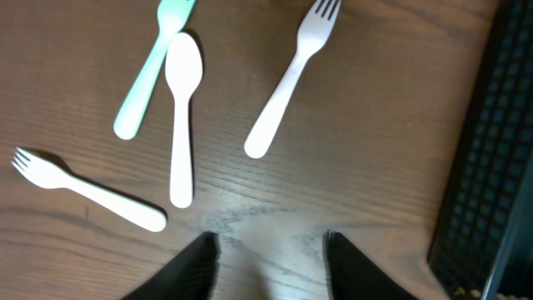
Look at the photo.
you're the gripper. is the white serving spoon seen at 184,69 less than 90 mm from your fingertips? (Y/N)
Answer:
N.
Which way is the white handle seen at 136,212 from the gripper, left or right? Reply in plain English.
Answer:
The lateral correction needed for the white handle seen at 136,212 is to the left.
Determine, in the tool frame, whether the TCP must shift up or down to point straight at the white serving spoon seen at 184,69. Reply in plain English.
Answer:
To aim directly at the white serving spoon seen at 184,69, the end effector must shift, in its own frame, up.
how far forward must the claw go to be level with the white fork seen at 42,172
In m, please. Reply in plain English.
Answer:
In the gripper's forward direction, the gap from the tips to the white fork seen at 42,172 measures 0.150 m.
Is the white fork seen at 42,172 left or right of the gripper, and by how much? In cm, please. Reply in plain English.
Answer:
The sideways correction needed to align the end effector with the white fork seen at 42,172 is 21.8 cm to the left.
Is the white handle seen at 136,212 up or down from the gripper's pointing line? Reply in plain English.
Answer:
To aim directly at the white handle seen at 136,212, the end effector must shift, in its own frame, down.
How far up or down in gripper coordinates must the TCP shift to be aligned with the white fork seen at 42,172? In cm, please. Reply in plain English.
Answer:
In the gripper frame, the vertical correction needed to align with the white fork seen at 42,172 is 6.0 cm down.
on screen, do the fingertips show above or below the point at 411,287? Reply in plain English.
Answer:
The fingertips appear above the point at 411,287 in the image.
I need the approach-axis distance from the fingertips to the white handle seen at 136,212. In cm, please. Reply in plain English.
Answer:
Along where the gripper points, the separation between its tips and the white handle seen at 136,212 is 14.1 cm.
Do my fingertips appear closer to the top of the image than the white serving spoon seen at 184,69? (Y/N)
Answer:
N.
